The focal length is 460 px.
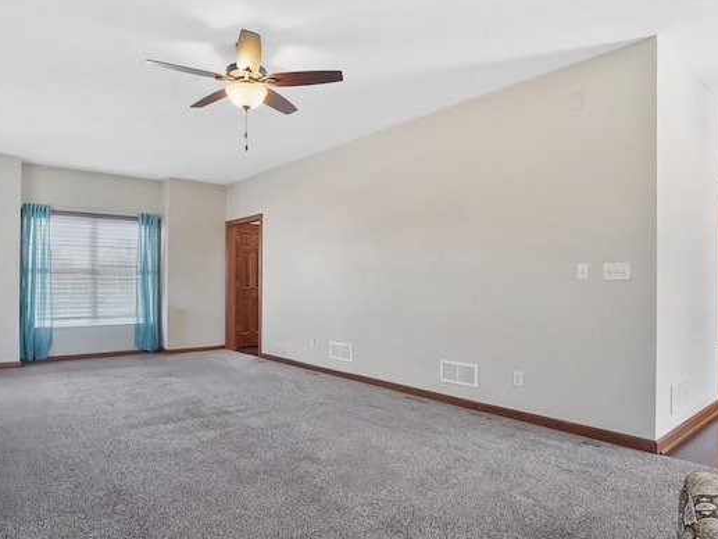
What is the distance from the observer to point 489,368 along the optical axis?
155 inches

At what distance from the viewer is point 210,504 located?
221 centimetres

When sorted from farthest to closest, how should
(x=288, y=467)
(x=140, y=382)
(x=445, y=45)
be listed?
(x=140, y=382) > (x=445, y=45) > (x=288, y=467)

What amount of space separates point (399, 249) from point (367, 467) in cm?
246

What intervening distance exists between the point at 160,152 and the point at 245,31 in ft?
10.7

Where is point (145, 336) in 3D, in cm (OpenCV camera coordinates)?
(-326, 103, 675)

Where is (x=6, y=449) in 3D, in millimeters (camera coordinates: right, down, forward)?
(-2321, 1183, 2835)

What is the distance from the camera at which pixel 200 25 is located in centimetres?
279

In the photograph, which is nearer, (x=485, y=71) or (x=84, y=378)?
(x=485, y=71)

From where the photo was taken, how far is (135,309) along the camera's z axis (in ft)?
22.4

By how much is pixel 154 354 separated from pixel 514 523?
5855 mm

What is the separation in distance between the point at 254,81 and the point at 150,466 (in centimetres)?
249

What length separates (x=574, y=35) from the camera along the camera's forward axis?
310 cm

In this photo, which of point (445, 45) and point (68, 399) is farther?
point (68, 399)

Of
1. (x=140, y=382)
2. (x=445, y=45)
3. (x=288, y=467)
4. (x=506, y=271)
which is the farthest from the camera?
(x=140, y=382)

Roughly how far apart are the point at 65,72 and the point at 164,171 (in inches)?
127

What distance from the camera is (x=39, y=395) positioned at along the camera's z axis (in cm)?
421

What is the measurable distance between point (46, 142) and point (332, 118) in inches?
131

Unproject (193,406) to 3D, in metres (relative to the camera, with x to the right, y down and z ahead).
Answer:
(-1.47, 1.22, 3.96)

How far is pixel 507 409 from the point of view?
3.81 meters

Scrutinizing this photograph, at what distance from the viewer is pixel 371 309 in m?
5.01

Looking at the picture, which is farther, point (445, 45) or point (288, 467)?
point (445, 45)

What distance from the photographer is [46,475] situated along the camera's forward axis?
2.47 m
